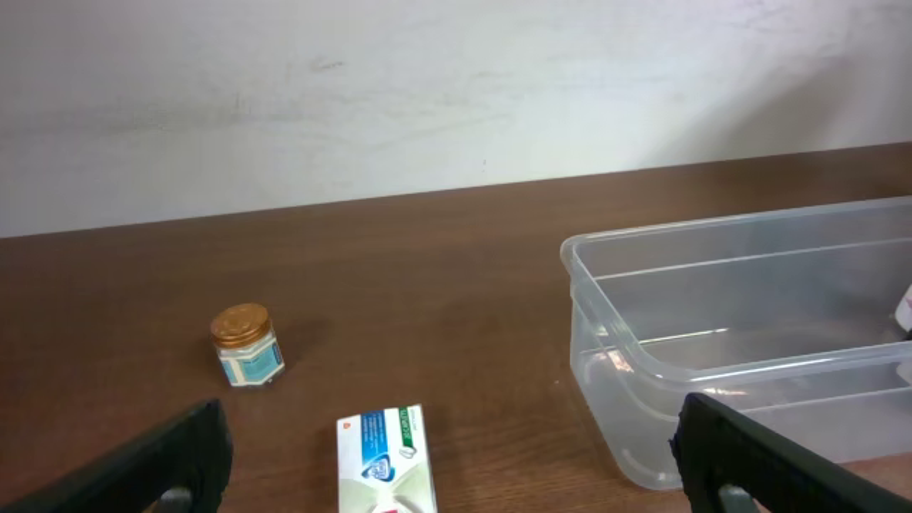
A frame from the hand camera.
quick one: does the jar move right or left to get to the container at (736, 307)?
right
Keeping the box at (385, 463) where it is, which way must the container at (736, 307) be moved to reach it, right or left?
left
Does the container at (736, 307) need to move down or up in the image so that it reaches the box at (385, 463)?
down
Vertically in the frame, which direction is the box at (385, 463) from the jar: down or up?
down
